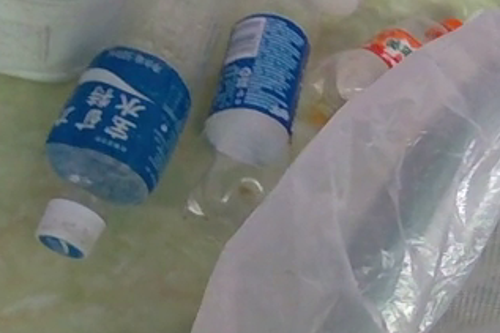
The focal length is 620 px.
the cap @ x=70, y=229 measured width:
30 millimeters
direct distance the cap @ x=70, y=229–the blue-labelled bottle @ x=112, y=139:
51 millimeters
